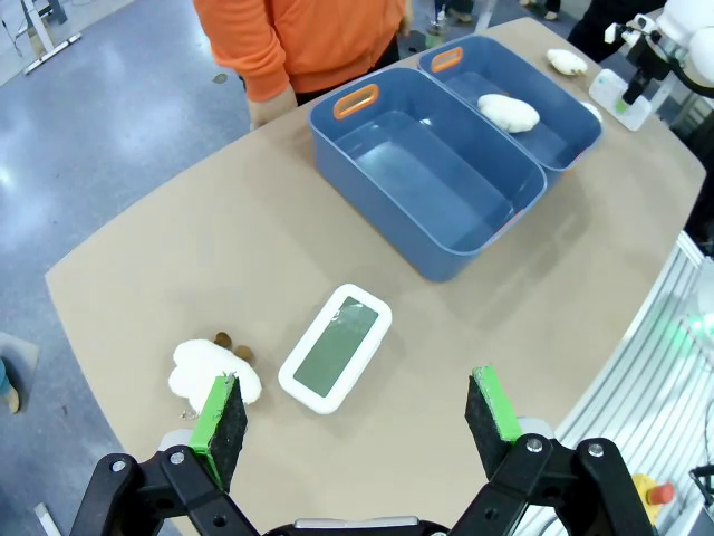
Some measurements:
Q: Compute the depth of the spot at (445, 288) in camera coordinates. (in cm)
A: 50.3cm
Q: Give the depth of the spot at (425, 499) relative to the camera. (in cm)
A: 39.7cm
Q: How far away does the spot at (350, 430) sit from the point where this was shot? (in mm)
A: 424mm
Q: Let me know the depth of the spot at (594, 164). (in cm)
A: 62.5cm
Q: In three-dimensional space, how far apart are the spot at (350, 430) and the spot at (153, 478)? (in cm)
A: 36.0cm
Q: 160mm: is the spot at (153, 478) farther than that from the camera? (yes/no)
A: No
